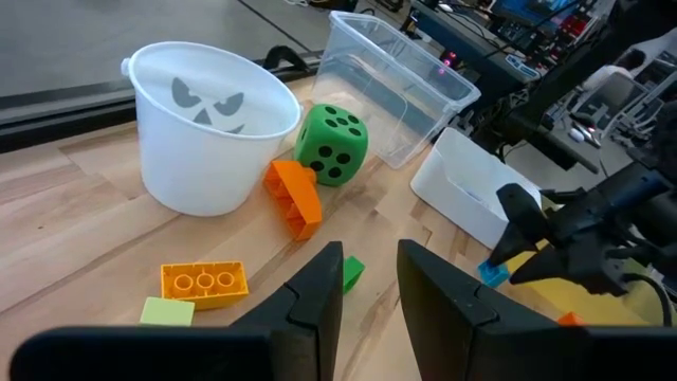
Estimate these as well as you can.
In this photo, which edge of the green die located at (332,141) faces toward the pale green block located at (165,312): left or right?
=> left
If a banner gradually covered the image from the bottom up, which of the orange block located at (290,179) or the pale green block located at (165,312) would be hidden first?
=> the pale green block
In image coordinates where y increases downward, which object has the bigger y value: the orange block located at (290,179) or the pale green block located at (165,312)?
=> the pale green block
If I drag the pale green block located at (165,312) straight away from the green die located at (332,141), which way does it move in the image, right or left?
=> left
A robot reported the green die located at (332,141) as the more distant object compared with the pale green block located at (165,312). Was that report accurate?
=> yes
